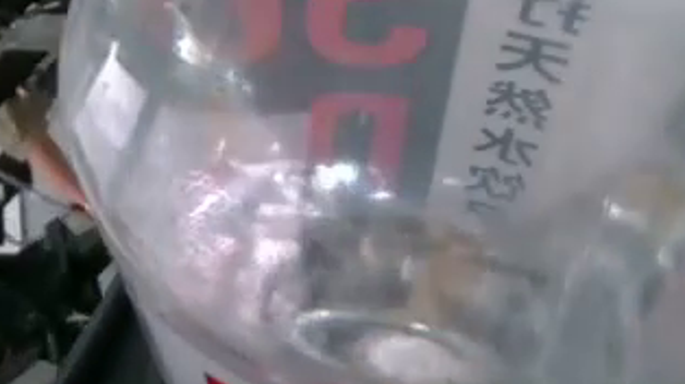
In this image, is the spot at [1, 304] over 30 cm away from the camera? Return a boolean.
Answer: true
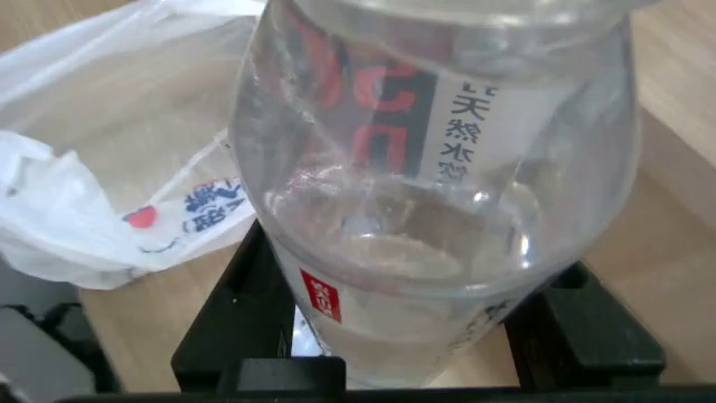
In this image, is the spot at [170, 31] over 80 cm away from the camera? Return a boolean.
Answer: false
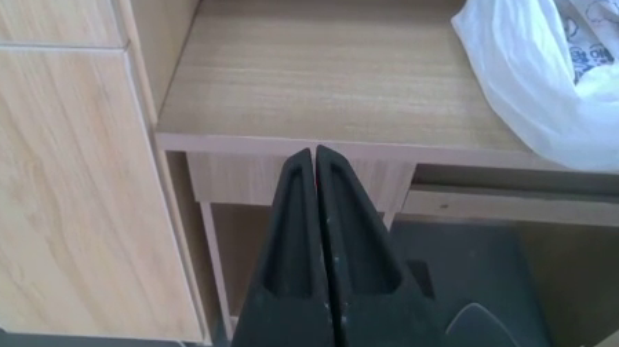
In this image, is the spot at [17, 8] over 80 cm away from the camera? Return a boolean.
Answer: false
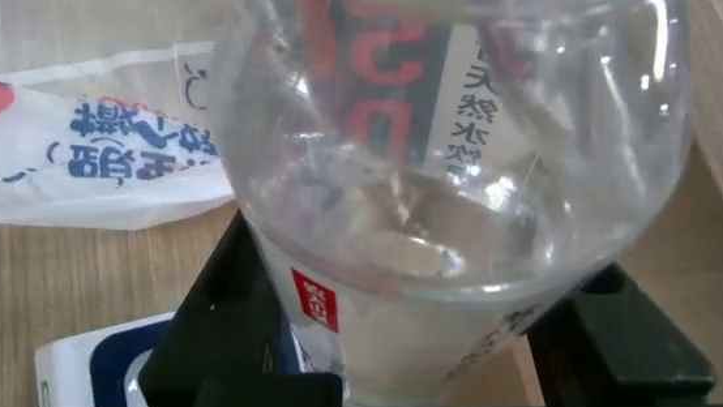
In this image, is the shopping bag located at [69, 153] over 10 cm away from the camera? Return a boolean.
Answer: true
